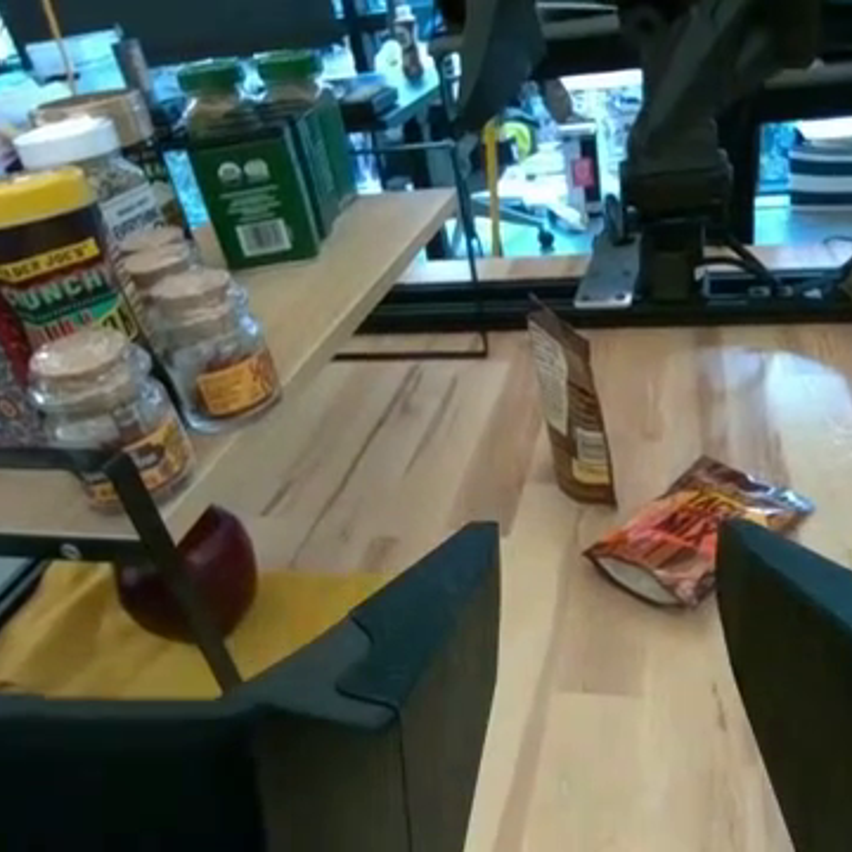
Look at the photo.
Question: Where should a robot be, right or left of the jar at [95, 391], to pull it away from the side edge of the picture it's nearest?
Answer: right

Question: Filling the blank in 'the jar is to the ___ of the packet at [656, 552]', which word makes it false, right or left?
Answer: right

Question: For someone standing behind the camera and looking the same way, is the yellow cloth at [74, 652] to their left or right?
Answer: left

